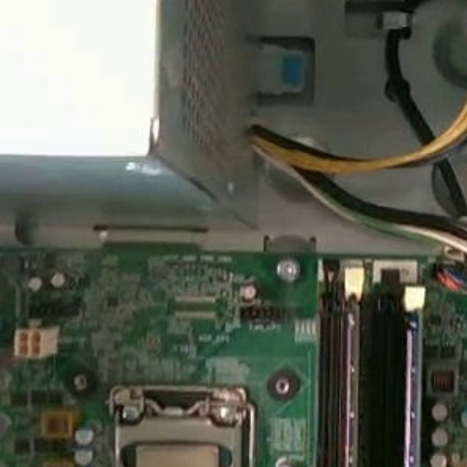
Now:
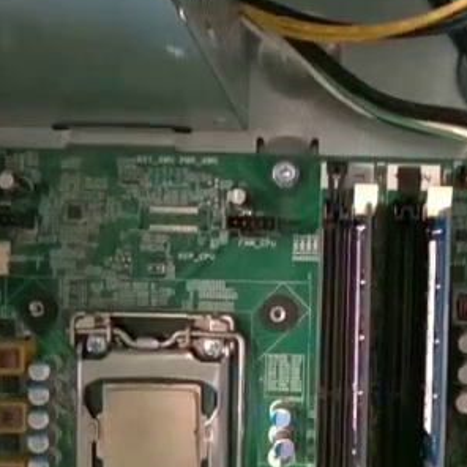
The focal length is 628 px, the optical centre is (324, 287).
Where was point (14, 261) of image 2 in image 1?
[62, 342]
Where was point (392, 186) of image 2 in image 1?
[376, 279]
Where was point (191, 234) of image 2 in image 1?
[210, 319]
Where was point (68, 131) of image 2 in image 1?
[106, 232]
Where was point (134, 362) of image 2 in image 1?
[163, 427]
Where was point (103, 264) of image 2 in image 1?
[136, 344]
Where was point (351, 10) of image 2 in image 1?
[342, 129]
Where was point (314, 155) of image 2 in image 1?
[312, 251]
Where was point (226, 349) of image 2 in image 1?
[239, 416]
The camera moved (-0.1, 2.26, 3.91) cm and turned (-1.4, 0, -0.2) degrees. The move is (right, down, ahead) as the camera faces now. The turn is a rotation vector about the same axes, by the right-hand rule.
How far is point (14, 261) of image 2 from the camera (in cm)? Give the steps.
Same point in image 1: (62, 342)
Lens distortion: small
With the camera's turn undone = (62, 342) rotated by (1.4, 0, 0.2) degrees = (62, 326)
Disparity in y = 326 - 261 = 65 px
Pixels from centre = 326 - 287 = 39 px
Depth = (focal length * move down - pixels from centre * move ahead) / disparity = (628 * 2.26 - 39 * 3.91) / 65 = (1419.28 - 152.49) / 65 = 1266.79 / 65 = 19.5 cm
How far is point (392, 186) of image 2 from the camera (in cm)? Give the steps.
Same point in image 1: (376, 279)
Lens distortion: small
With the camera's turn undone = (376, 279) rotated by (1.4, 0, 0.2) degrees = (376, 264)
Disparity in y = 264 - 186 = 78 px
Pixels from centre = 264 - 287 = -23 px
Depth = (focal length * move down - pixels from centre * move ahead) / disparity = (628 * 2.26 - (-23) * 3.91) / 78 = (1419.28 - (-89.93)) / 78 = 1509.21 / 78 = 19.3 cm
